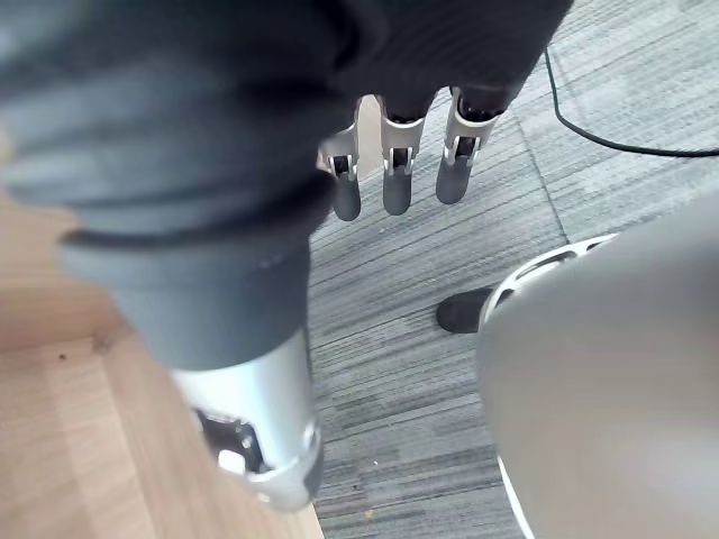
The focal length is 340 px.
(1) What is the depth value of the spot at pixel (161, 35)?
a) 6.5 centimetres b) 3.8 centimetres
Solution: b
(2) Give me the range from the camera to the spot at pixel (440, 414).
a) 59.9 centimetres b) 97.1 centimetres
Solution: a
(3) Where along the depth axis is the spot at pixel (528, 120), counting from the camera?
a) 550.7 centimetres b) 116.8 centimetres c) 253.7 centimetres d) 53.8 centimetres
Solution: d
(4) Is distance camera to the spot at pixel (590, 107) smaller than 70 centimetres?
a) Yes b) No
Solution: a
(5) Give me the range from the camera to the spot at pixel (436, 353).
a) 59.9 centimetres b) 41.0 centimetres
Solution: a
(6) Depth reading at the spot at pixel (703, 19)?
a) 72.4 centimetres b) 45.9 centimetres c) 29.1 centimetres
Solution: b
